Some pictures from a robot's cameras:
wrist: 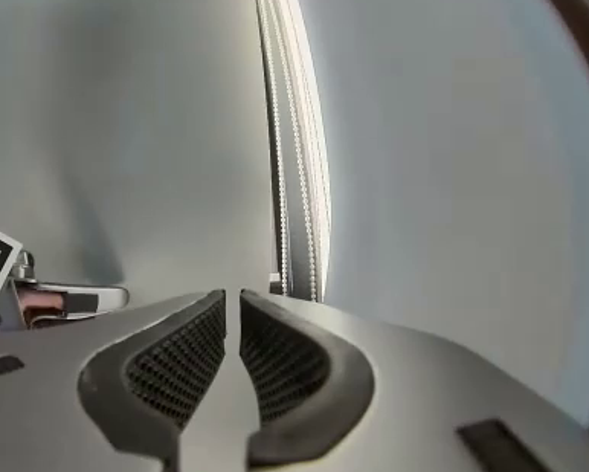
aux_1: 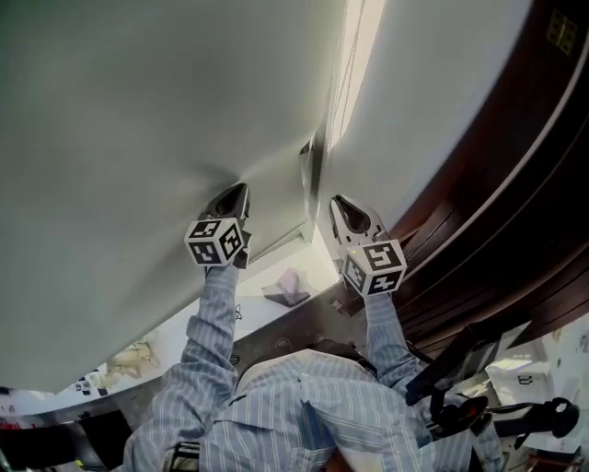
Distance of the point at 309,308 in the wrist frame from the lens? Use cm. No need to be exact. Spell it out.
nine centimetres
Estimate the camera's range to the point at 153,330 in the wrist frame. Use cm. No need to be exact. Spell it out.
seven centimetres
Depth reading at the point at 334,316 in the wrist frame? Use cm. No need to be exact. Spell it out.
nine centimetres
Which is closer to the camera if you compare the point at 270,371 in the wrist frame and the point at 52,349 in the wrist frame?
the point at 52,349 in the wrist frame
